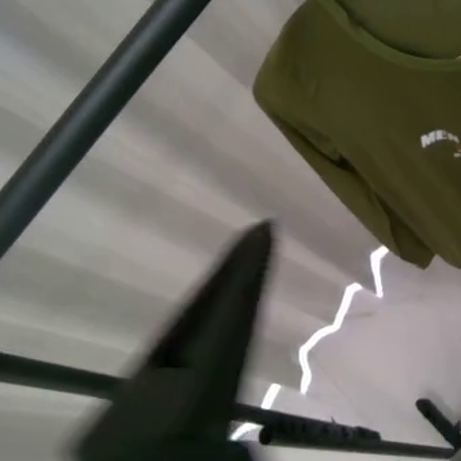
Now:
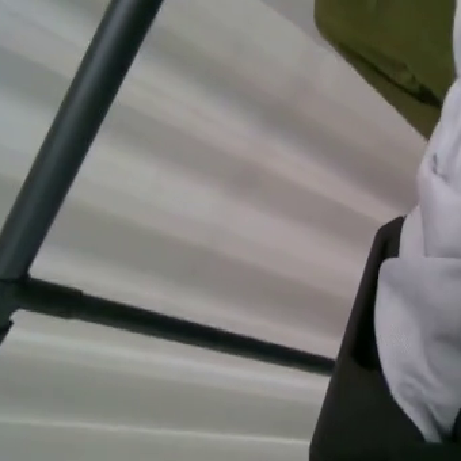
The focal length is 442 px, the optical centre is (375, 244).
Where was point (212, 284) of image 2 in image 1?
[91, 308]
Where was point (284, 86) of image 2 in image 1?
[195, 114]
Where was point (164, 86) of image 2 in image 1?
[64, 99]
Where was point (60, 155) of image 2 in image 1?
[5, 223]
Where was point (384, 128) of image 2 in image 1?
[291, 164]
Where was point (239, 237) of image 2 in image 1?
[128, 261]
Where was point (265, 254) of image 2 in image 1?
[155, 278]
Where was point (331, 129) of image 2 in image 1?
[239, 161]
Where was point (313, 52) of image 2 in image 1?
[230, 86]
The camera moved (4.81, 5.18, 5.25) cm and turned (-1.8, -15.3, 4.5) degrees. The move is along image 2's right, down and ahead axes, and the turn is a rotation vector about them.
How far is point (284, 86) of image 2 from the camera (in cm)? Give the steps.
In image 1: (195, 114)
Lens distortion: small
Without the rotation = (195, 114) rotated by (1.8, 15.3, -4.5) degrees = (311, 118)
Disparity in y = 118 - 86 = 32 px
Pixels from centre = 118 - 244 = -126 px
Depth = (focal length * move down - pixels from centre * move ahead) / disparity = (442 * 5.18 - (-126) * 5.25) / 32 = (2289.56 - (-661.5)) / 32 = 2951.06 / 32 = 92.2 cm
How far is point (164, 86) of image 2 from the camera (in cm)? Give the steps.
In image 1: (64, 99)
Lens distortion: too large to triangulate
Depth by eye ≈ 79.8 cm
